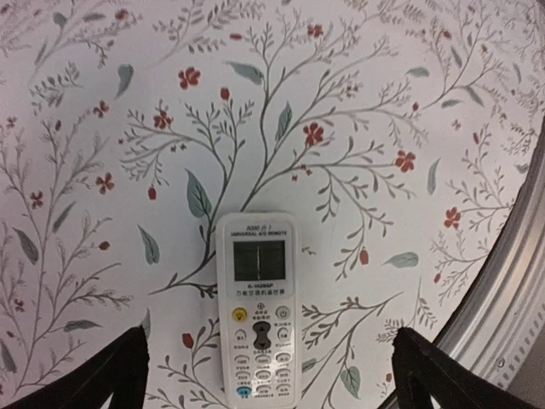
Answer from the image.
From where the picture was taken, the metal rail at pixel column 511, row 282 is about 207 mm away.
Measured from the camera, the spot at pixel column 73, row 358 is 162 mm away.
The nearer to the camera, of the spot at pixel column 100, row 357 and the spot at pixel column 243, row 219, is the spot at pixel column 100, row 357.
